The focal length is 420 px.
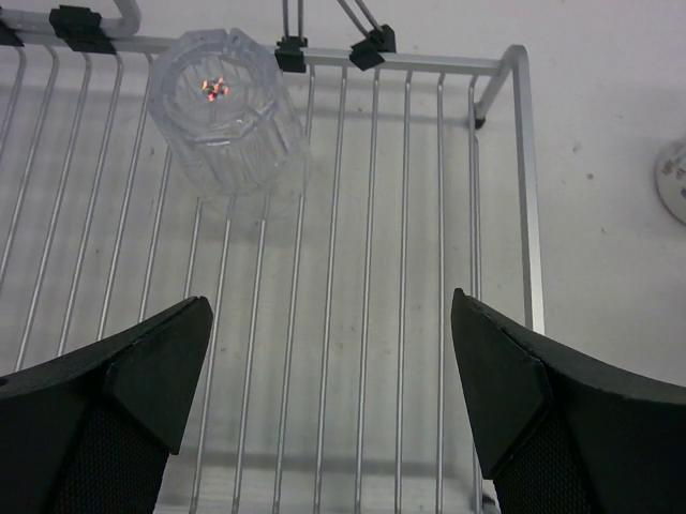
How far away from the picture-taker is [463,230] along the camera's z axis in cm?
33.0

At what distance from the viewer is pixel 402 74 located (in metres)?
0.363

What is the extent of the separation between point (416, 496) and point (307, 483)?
0.246 feet

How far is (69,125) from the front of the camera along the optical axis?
341mm

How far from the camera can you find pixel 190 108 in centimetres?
20.0

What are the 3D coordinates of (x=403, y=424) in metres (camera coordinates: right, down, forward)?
(0.038, 0.116, 0.293)

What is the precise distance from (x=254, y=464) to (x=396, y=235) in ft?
0.634

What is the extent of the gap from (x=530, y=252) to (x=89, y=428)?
208 millimetres

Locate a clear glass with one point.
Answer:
(228, 112)

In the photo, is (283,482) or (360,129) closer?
(283,482)

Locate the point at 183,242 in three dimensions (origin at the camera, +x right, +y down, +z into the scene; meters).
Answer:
(-0.127, -0.014, 0.320)

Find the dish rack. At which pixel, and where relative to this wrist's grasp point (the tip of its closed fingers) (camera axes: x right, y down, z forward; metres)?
[522, 194], offset (0.106, -0.062, 0.088)

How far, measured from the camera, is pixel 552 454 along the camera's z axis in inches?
2.95

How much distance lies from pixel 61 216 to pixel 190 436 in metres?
0.196

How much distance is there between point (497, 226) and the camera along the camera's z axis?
33.1 centimetres

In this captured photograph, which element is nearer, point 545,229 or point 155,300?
point 155,300

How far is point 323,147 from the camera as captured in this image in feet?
1.122

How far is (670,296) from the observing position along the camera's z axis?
32.2 cm

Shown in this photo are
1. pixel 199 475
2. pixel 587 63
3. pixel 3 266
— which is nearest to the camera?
pixel 199 475
